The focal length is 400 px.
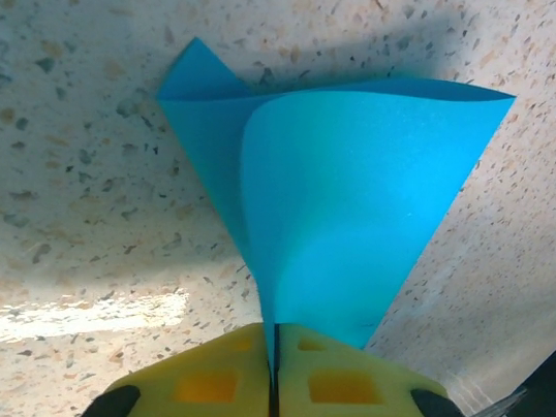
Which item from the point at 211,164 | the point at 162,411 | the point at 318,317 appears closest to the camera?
the point at 162,411

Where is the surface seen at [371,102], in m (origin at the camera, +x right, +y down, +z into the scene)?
(0.020, -0.023, 0.087)

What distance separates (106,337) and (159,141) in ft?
0.181

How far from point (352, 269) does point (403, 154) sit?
0.041 metres

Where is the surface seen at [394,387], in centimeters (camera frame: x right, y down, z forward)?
(1.8, 2.8, 6.3)

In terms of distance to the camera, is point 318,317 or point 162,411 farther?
point 318,317

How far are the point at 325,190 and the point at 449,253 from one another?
10.5 centimetres

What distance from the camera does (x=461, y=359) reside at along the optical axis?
30.8 cm

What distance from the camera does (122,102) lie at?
69 millimetres

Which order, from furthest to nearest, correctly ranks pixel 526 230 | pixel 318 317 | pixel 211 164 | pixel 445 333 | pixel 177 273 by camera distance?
pixel 445 333 > pixel 526 230 > pixel 318 317 > pixel 177 273 > pixel 211 164

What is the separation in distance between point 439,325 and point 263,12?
212 mm

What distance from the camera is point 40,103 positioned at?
2.45 inches

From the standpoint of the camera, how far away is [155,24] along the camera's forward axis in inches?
2.52

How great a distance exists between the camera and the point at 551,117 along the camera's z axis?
0.153 meters

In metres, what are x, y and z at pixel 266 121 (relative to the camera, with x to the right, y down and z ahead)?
(-0.002, -0.017, 0.076)

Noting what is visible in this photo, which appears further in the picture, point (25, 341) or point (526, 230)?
point (526, 230)

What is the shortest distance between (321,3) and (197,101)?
32 mm

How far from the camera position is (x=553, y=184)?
0.194 metres

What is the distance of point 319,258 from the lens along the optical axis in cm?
11.4

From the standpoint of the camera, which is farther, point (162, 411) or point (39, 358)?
point (39, 358)

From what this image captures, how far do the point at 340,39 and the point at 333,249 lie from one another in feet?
0.184

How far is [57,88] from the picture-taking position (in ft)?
0.204

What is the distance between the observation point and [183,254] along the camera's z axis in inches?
3.84
